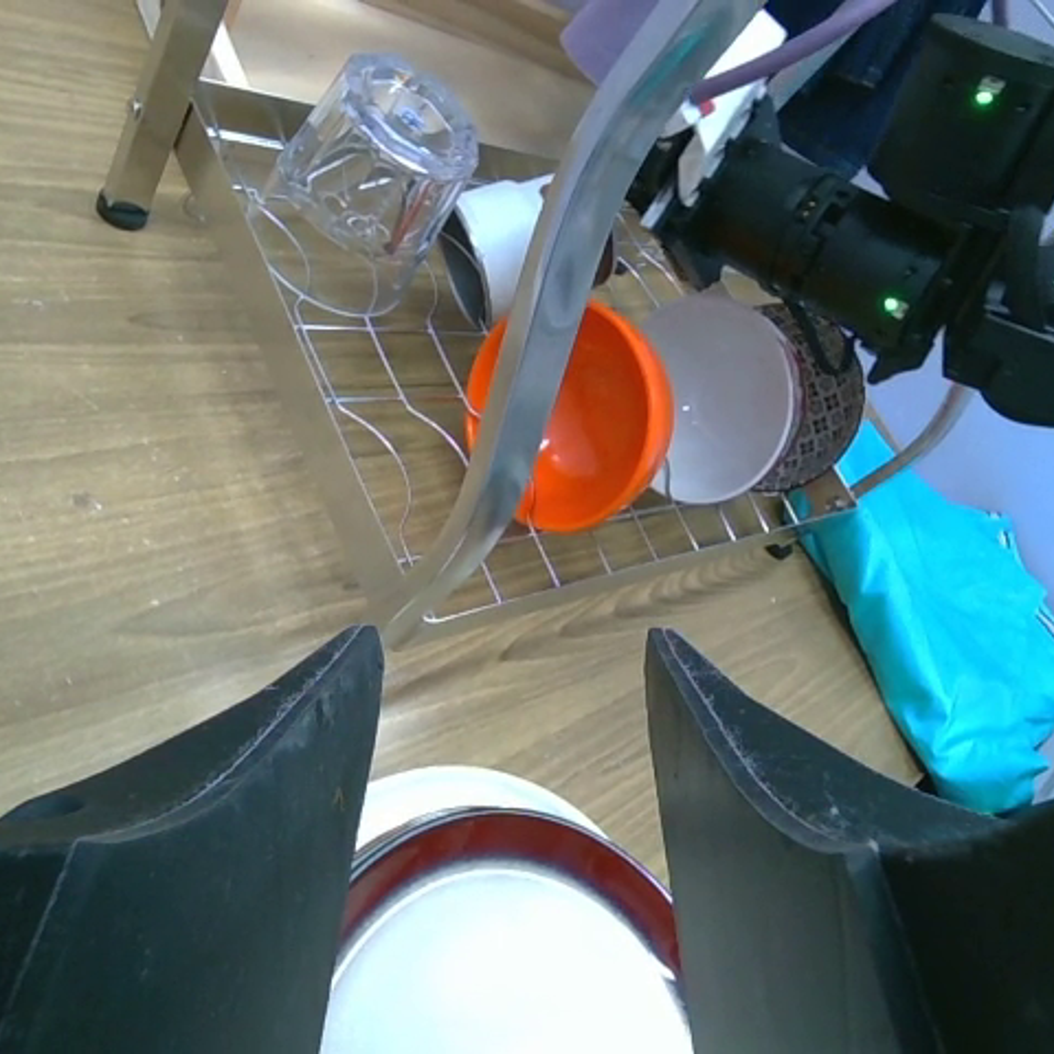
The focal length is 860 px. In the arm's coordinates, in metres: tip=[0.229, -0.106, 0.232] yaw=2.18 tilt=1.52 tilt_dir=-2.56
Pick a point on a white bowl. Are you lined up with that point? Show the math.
White bowl: pixel (725, 356)
Going straight down, the gripper lands at: (168, 905)
Error right in the picture ~ 0.185 m
Error up in the picture ~ 0.276 m
Picture right, in the arm's axes = (cos(yaw), sin(yaw)) = (cos(2.18), sin(2.18)) = (-0.572, 0.820)
Picture up, in the arm's axes = (-sin(yaw), cos(yaw)) = (-0.820, -0.572)
Move = error right * picture right + error up * picture up = 0.185 * (-0.572, 0.820) + 0.276 * (-0.820, -0.572) = (-0.332, -0.006) m
Target = tip + move = (0.229, -0.106) + (-0.332, -0.006) = (-0.103, -0.112) m
Length of the move = sqrt((-0.332)**2 + (-0.006)**2) = 0.332 m
Lined up (within 0.02 m)? 0.332 >= 0.02, so no
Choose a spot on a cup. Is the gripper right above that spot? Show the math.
Cup: pixel (363, 187)
Going straight down, the gripper lands at: (168, 905)
Error right in the picture ~ -0.019 m (as if seen from straight overhead; perspective puts the point's pixel right of the landing spot)
Error up in the picture ~ 0.255 m
Picture right, in the arm's axes = (cos(yaw), sin(yaw)) = (cos(2.18), sin(2.18)) = (-0.572, 0.820)
Picture up, in the arm's axes = (-sin(yaw), cos(yaw)) = (-0.820, -0.572)
Move = error right * picture right + error up * picture up = -0.019 * (-0.572, 0.820) + 0.255 * (-0.820, -0.572) = (-0.198, -0.161) m
Target = tip + move = (0.229, -0.106) + (-0.198, -0.161) = (0.031, -0.267) m
Length of the move = sqrt((-0.198)**2 + (-0.161)**2) = 0.255 m
Lined up (within 0.02 m)? 0.255 >= 0.02, so no
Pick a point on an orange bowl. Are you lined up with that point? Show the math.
Orange bowl: pixel (609, 433)
Going straight down, the gripper lands at: (168, 905)
Error right in the picture ~ 0.121 m
Error up in the picture ~ 0.203 m
Picture right, in the arm's axes = (cos(yaw), sin(yaw)) = (cos(2.18), sin(2.18)) = (-0.572, 0.820)
Picture up, in the arm's axes = (-sin(yaw), cos(yaw)) = (-0.820, -0.572)
Move = error right * picture right + error up * picture up = 0.121 * (-0.572, 0.820) + 0.203 * (-0.820, -0.572) = (-0.236, -0.017) m
Target = tip + move = (0.229, -0.106) + (-0.236, -0.017) = (-0.007, -0.123) m
Length of the move = sqrt((-0.236)**2 + (-0.017)**2) = 0.237 m
Lined up (within 0.02 m)? 0.237 >= 0.02, so no
